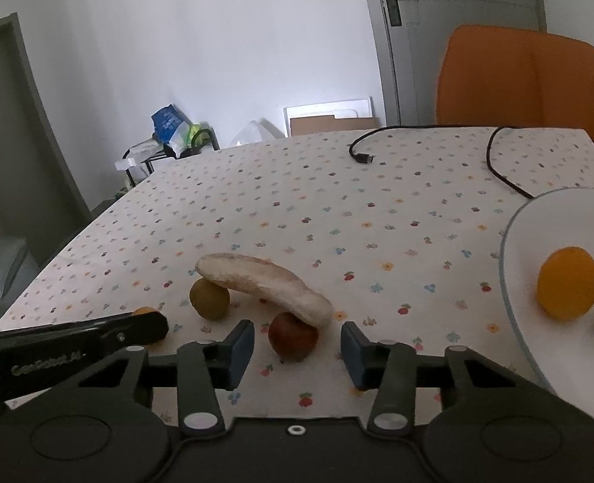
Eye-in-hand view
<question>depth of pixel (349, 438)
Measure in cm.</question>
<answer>5.1cm</answer>
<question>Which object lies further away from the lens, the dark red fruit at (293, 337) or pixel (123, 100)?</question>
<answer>pixel (123, 100)</answer>
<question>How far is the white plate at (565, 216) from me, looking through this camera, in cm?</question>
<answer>16.0cm</answer>
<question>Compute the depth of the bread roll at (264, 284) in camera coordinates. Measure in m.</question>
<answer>0.176m</answer>
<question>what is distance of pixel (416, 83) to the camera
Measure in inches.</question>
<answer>53.5in</answer>
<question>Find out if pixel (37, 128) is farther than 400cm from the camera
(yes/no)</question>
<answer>no</answer>
